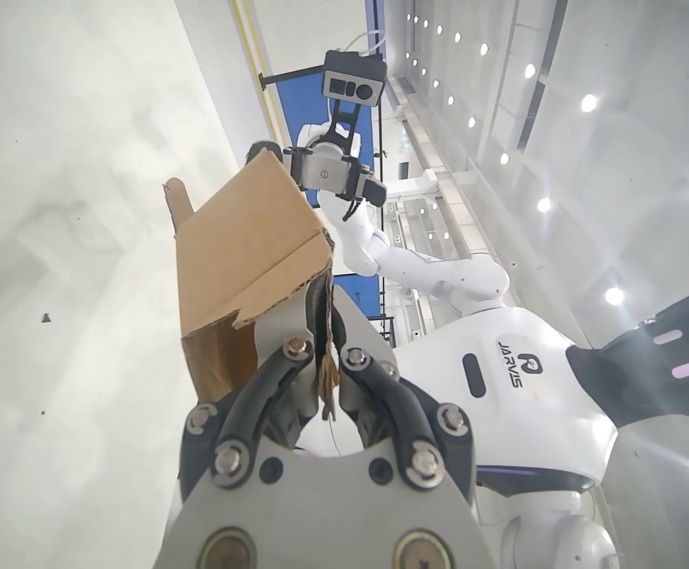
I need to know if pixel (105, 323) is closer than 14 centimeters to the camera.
No.

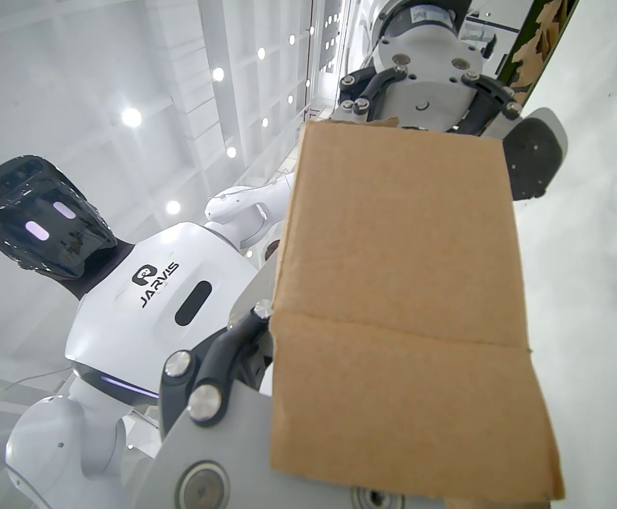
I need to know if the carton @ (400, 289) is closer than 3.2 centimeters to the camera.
No.

